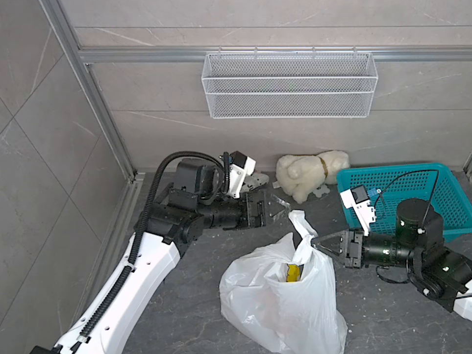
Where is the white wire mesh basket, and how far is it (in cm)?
(305, 90), 95.7 cm
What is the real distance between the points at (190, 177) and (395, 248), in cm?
36.8
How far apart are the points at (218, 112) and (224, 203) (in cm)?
42.1
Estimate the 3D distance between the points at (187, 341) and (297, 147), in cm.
67.8
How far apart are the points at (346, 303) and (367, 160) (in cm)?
51.9
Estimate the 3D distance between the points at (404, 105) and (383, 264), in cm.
62.1
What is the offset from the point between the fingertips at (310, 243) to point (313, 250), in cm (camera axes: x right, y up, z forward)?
0.5, -1.5, 0.3
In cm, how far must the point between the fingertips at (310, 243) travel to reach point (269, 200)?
11.8
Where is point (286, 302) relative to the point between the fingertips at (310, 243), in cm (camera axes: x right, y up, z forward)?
-4.6, -12.1, 2.8
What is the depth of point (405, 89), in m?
1.033
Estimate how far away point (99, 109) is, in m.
1.045
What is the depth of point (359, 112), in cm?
97.0
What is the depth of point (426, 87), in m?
1.031
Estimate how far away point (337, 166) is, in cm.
111.0
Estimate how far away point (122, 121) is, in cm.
112.0
